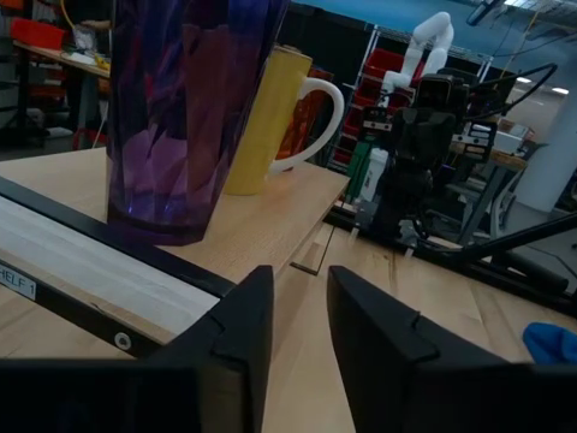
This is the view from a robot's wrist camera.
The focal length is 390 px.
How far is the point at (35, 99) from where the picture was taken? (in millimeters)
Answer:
~2819 mm.
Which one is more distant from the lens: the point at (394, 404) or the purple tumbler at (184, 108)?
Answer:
The purple tumbler at (184, 108).
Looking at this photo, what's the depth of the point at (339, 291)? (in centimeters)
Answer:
~9.3 cm.
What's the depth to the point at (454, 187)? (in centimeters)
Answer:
~259.0 cm.
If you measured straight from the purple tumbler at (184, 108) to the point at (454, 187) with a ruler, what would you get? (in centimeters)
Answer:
~265.8 cm.
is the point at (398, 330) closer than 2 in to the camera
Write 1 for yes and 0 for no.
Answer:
0
